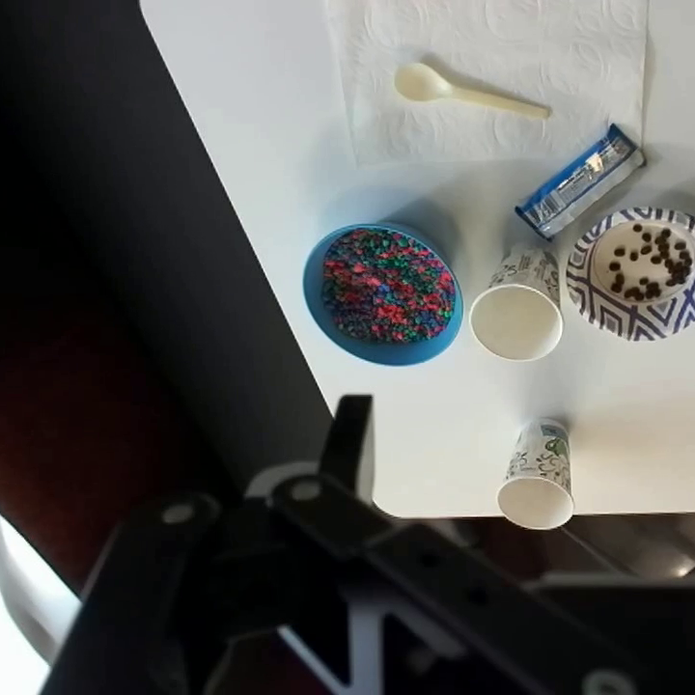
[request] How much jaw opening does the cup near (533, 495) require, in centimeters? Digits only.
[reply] 7.1
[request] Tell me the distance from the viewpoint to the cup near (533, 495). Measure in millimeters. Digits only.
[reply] 846
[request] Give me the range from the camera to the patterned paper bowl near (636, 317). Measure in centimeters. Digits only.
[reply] 73.7
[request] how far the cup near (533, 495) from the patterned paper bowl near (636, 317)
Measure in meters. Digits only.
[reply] 0.252
